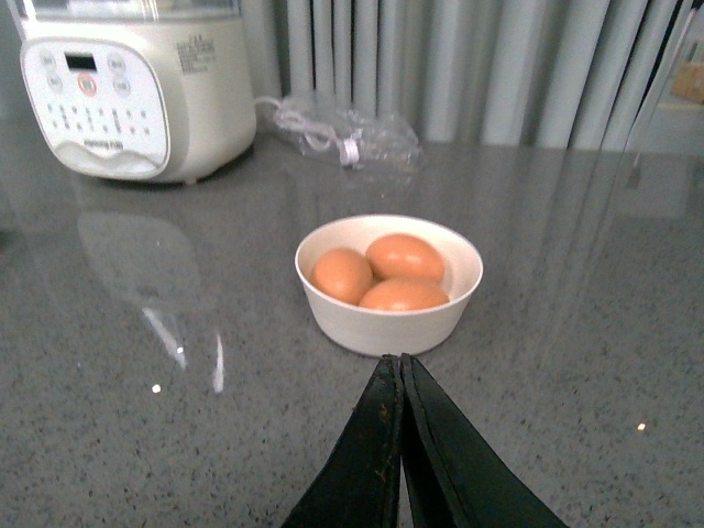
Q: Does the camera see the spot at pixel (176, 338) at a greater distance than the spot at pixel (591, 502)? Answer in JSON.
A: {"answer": true}
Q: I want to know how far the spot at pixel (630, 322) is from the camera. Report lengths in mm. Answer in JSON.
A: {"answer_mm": 304}
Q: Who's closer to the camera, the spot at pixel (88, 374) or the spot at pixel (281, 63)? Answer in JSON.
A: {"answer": "spot at pixel (88, 374)"}
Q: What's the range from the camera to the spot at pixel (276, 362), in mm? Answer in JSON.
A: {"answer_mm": 266}
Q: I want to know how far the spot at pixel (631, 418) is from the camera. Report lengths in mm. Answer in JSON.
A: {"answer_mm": 235}
